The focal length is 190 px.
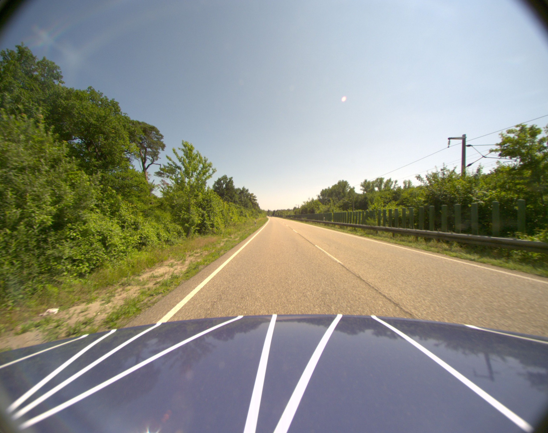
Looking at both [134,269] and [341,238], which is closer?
[134,269]

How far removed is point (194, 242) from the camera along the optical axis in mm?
11193

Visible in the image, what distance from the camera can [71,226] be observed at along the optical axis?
5.37 m

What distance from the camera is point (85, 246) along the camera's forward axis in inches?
215

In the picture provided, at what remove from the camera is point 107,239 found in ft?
18.9

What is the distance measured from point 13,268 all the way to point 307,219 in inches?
1658

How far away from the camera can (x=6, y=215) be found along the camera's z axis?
416cm

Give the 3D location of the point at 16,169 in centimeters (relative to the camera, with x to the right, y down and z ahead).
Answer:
(-598, -113, 445)

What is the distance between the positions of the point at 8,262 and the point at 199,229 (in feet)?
41.6

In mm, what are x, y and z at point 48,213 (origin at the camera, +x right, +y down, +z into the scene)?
(-5731, -144, 4868)

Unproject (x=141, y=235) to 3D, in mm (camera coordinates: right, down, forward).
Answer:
(-5710, 718, 8253)

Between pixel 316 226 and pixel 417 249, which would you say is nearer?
pixel 417 249

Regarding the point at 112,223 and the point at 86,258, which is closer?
the point at 86,258

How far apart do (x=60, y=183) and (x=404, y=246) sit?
44.3 feet

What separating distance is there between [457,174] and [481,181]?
216 cm

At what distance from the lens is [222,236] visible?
15688 mm

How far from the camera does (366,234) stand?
1531 centimetres

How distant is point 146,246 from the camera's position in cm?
846

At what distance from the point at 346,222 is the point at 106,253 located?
19425 mm

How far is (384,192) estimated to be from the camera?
253ft

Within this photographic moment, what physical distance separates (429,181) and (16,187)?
19.7 meters

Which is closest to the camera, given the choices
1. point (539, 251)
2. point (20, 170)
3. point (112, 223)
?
point (20, 170)

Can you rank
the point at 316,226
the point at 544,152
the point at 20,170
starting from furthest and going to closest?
the point at 316,226 > the point at 544,152 > the point at 20,170
